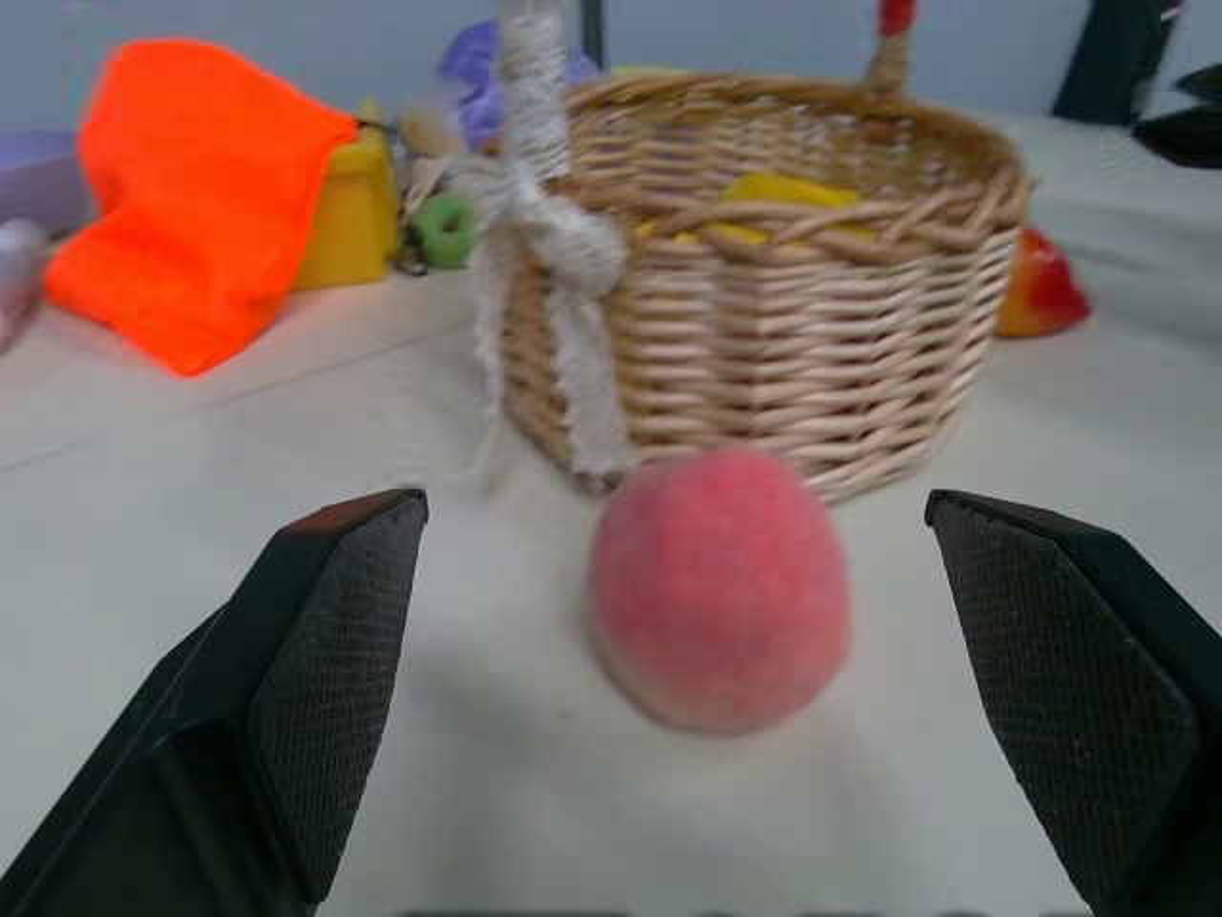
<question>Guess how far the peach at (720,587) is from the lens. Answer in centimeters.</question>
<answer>Around 16.1 centimeters.</answer>
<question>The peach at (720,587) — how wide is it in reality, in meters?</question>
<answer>Around 0.063 meters.</answer>
